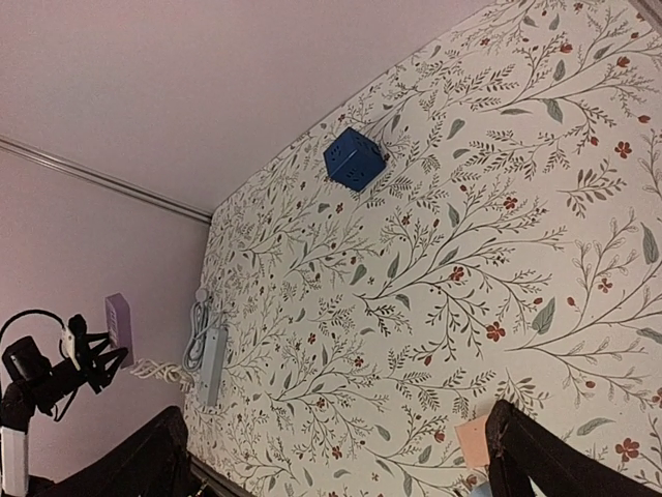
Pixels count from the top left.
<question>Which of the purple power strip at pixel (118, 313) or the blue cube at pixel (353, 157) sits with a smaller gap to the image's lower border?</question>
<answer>the purple power strip</answer>
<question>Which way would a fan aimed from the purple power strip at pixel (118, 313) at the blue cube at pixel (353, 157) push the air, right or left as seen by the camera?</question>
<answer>right</answer>
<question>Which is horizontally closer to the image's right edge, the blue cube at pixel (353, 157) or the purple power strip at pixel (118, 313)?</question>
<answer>the blue cube</answer>
